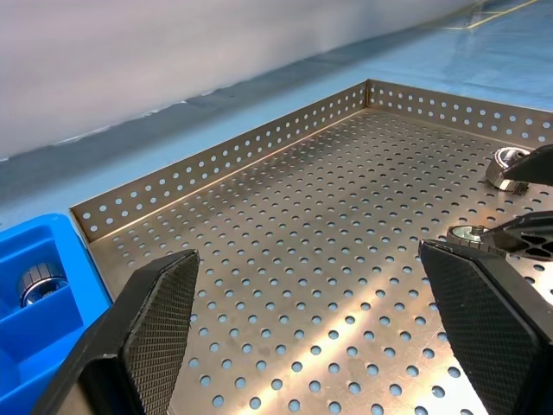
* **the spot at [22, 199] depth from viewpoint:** 42.3 centimeters.
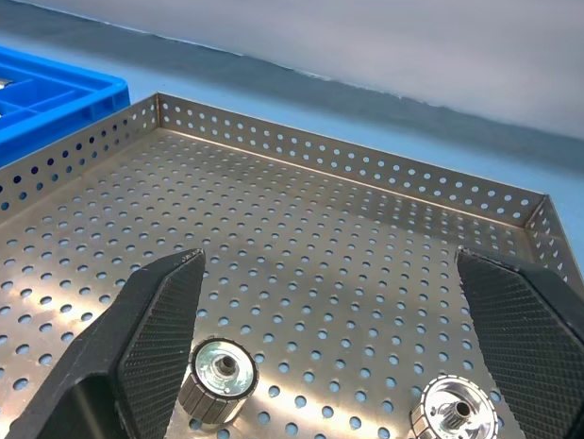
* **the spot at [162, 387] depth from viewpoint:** 7.4 centimeters.
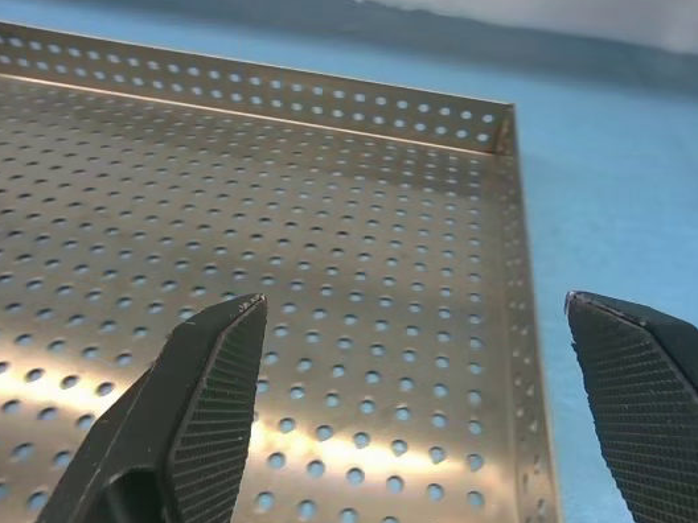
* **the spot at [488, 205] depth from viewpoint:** 33.6 centimeters.
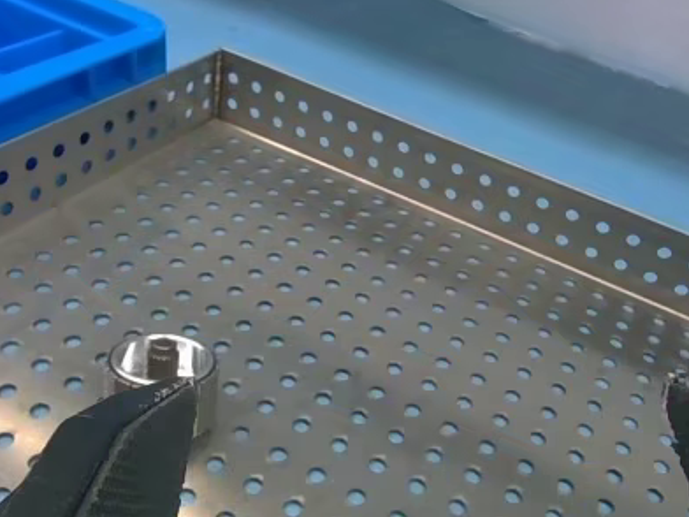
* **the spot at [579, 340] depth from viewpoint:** 32.5 centimeters.
